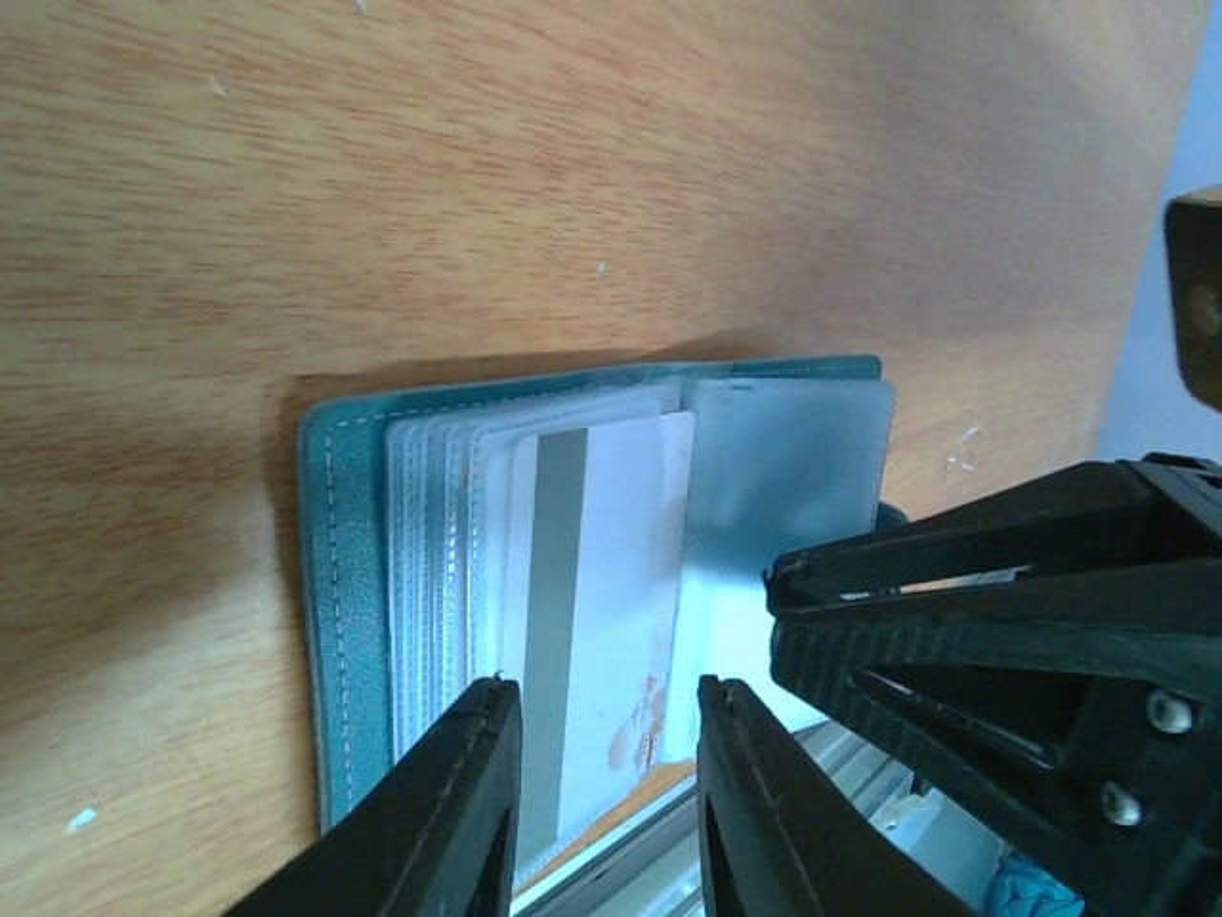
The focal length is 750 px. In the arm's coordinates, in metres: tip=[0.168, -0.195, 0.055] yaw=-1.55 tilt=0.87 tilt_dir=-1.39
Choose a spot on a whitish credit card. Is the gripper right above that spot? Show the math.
Whitish credit card: pixel (602, 574)
Spot straight below the gripper: (441, 621)
Error right in the picture ~ 0.036 m
Error up in the picture ~ -0.006 m (measured parallel to the ground, though from here the point appears above the landing spot)
Picture right, in the arm's axes = (cos(yaw), sin(yaw)) = (cos(-1.55), sin(-1.55)) = (0.021, -1.000)
Picture up, in the arm's axes = (-sin(yaw), cos(yaw)) = (1.000, 0.021)
Move = error right * picture right + error up * picture up = 0.036 * (0.021, -1.000) + (-0.006) * (1.000, 0.021) = (-0.005, -0.036) m
Target = tip + move = (0.168, -0.195) + (-0.005, -0.036) = (0.163, -0.231) m
Distance to move = sqrt((-0.005)**2 + (-0.036)**2) = 0.036 m
Lined up (within 0.02 m)? 0.036 >= 0.02, so no
